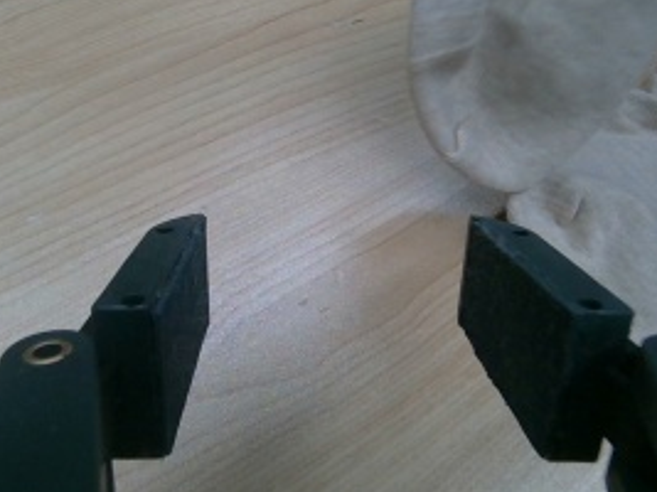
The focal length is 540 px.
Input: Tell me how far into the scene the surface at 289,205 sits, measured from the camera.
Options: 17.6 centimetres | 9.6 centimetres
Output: 17.6 centimetres
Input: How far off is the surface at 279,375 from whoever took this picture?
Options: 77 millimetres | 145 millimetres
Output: 145 millimetres
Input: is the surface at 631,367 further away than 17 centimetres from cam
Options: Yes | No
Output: No
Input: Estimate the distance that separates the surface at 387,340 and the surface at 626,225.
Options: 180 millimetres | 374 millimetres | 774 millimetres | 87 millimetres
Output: 87 millimetres
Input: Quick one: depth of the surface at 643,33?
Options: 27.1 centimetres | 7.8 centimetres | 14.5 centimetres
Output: 14.5 centimetres
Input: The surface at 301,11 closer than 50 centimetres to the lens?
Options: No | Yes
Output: Yes
